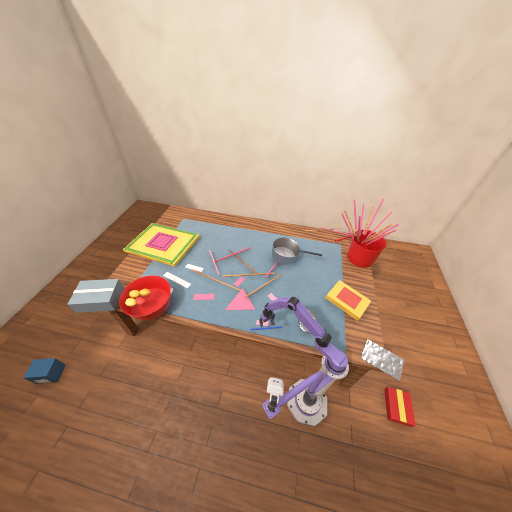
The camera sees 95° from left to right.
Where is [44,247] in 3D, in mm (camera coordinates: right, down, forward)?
(-2645, -106, 2905)

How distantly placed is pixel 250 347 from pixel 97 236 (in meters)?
3.000

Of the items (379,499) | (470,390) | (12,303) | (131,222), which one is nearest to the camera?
(379,499)

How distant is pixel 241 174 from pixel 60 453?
359.7 centimetres

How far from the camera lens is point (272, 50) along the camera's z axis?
98.37 inches

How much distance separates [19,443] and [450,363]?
4.058 metres

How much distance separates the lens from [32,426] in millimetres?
1990

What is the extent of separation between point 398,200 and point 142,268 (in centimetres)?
346.5

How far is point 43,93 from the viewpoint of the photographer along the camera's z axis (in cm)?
260.1

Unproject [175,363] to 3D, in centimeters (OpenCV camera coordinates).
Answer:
(-82.5, 110.1, 238.0)

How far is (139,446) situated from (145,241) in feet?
6.071

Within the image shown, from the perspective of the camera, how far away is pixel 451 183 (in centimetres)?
302.9

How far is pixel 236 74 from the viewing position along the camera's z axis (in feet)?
8.915

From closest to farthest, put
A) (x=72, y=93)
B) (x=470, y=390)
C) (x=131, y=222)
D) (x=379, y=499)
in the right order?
(x=379, y=499) < (x=470, y=390) < (x=72, y=93) < (x=131, y=222)

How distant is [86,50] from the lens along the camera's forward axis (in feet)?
9.456

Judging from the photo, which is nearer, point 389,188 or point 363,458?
point 363,458

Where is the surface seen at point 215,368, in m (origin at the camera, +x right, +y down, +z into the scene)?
(-0.411, 1.141, 2.357)

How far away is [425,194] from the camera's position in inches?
125.93

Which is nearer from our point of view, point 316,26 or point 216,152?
point 316,26

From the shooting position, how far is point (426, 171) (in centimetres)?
299.5

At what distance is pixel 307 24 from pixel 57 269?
13.491 ft

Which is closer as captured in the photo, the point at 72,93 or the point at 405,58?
the point at 405,58

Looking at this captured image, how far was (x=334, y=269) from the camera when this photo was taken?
2.352 m
